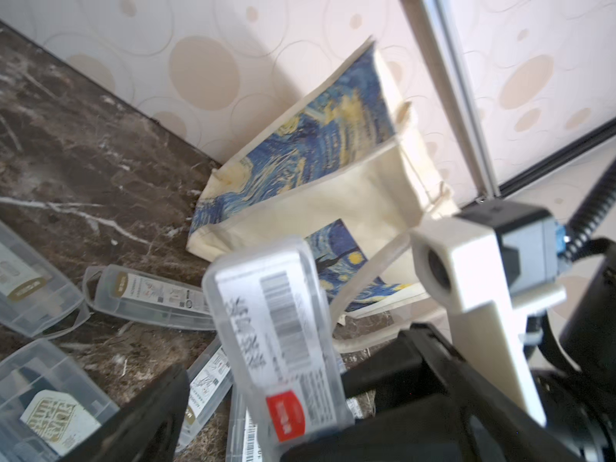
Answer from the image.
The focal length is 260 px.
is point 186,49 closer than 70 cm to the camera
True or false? true
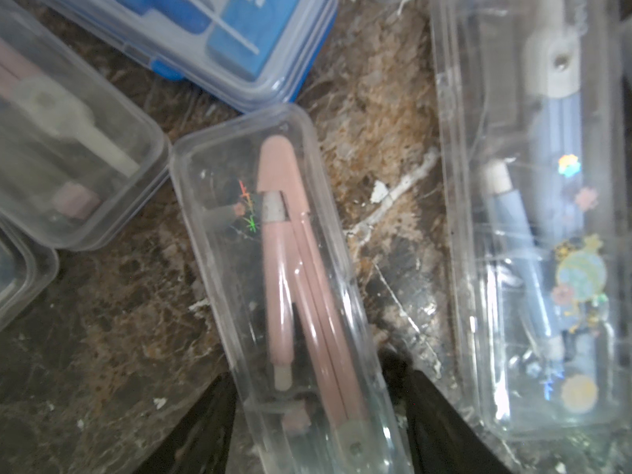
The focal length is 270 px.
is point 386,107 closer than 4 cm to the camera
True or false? false
